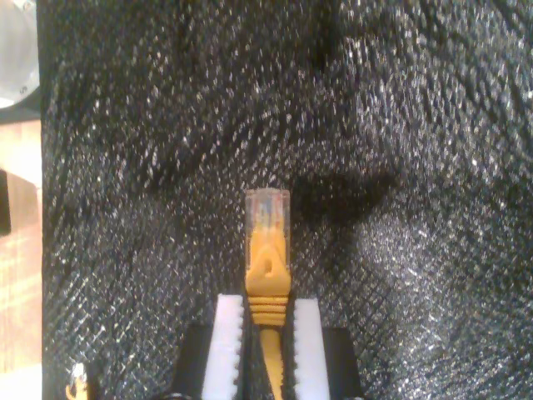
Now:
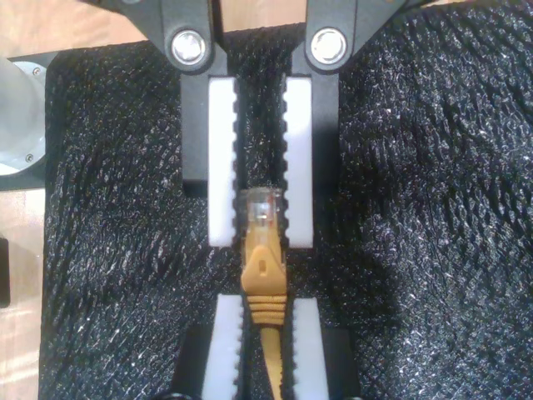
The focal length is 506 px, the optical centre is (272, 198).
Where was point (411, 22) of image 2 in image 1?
out of view
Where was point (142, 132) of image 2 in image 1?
[131, 44]
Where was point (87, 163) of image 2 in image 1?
[79, 78]
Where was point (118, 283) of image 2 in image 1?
[116, 191]
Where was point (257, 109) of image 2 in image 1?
[244, 15]
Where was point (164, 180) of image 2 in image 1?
[155, 90]
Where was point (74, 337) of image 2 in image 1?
[75, 245]
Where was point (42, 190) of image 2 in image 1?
[38, 121]
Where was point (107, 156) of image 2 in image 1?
[98, 70]
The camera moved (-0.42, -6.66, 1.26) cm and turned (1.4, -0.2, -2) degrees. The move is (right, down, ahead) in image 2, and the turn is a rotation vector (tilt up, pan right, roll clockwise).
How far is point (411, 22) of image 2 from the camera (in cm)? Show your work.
Same point in image 1: out of view, so can't triangulate
Depth ≈ 39.0 cm
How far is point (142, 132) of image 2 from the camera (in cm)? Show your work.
Same point in image 1: (131, 44)
Lens distortion: small
With the camera's turn undone = (131, 44) rotated by (-1.4, 0.2, 2) degrees = (139, 53)
Disparity in y = 53 − 132 = -79 px
Pixels from centre = 53 − 198 = -145 px
Depth = (focal length × move down − pixels from centre × move ahead) / disparity = (506 × (-6.66) − (-145) × 1.26) / (-79) = (-3369.96 − (-182.7)) / (-79) = -3187.26 / (-79) = 40.3 cm
